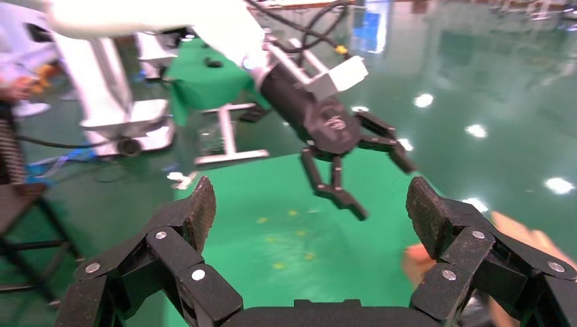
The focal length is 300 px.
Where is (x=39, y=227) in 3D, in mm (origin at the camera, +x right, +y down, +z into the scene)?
(-1406, 341, 1642)

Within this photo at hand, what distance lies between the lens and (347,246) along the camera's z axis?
555mm

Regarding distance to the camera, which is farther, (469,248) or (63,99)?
(63,99)

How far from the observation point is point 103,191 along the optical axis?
6.411ft

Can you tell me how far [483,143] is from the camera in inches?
77.34

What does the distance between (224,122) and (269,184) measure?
1402 millimetres

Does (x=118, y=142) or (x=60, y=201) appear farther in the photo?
(x=118, y=142)

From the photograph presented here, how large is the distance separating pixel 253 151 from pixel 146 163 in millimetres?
809

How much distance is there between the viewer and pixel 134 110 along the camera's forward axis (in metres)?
2.34

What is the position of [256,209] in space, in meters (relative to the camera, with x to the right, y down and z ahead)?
(-0.073, 0.093, 0.648)

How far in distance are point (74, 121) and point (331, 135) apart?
3.25m

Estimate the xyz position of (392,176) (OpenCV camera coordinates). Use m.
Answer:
(0.255, 0.023, 0.744)

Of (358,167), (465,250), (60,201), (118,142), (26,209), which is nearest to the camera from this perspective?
(465,250)

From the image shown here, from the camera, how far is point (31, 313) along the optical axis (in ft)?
4.24

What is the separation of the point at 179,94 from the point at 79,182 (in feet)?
3.41

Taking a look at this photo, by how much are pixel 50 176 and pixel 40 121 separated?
1.13 meters

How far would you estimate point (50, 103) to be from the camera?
320.1cm

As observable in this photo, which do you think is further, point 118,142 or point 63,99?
point 63,99

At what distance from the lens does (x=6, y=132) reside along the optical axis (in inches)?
55.69

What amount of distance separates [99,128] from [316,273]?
2.21 metres

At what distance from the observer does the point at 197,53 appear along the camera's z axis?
2110 millimetres

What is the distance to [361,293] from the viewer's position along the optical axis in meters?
0.47

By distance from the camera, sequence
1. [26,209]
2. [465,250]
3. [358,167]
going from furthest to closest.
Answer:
[26,209]
[358,167]
[465,250]
